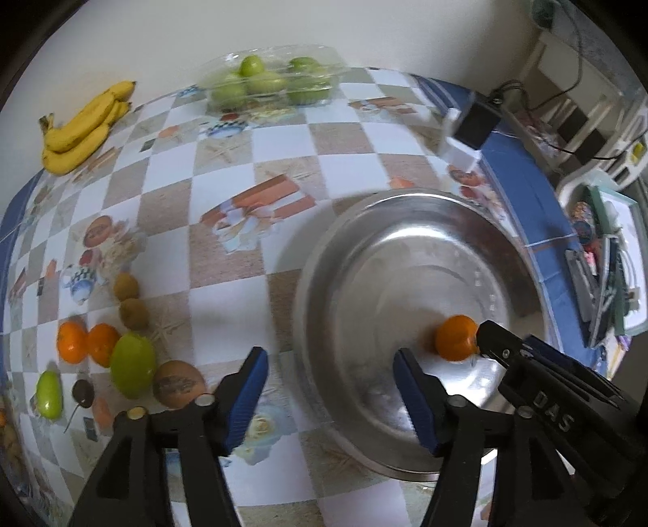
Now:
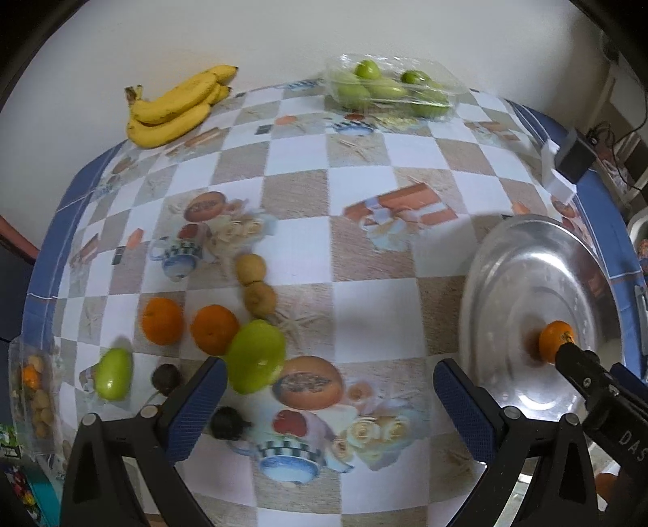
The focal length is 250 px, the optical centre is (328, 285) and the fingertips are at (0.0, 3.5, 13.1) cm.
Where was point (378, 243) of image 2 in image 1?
[229, 245]
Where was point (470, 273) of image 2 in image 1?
[306, 263]
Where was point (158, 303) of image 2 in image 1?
[65, 327]
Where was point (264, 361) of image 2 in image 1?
[134, 369]
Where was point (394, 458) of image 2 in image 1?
[266, 453]
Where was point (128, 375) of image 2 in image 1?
[59, 394]
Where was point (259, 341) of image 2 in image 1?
[126, 352]
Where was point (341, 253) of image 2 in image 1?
[197, 260]
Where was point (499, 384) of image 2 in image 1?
[372, 375]
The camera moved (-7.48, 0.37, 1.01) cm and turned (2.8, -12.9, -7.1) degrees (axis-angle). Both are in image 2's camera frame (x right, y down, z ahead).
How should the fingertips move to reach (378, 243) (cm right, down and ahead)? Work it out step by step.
Same point in image 1: (229, 245)
Lens distortion: too large to triangulate
Depth by eye ≈ 20.3 cm
Right of the camera ≈ 4.2 cm
Down from the camera ≈ -3.5 cm
From the fingertips = (right, down, depth) - fingertips = (4.2, -3.5, 20.3) - (0.0, 3.5, 13.1) = (4.2, -7.0, 7.2) cm
Would the fingertips close on that exact spot? no
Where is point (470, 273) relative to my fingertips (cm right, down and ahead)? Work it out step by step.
Same point in image 1: (306, 263)
Lens distortion: too large to triangulate
Depth by eye ≈ 15.4 cm
Right of the camera ≈ 9.9 cm
Down from the camera ≈ -0.8 cm
From the fingertips = (right, down, depth) - fingertips = (9.9, -0.8, 15.4) - (0.0, 3.5, 13.1) = (9.9, -4.3, 2.3) cm
Would the fingertips close on that exact spot? no
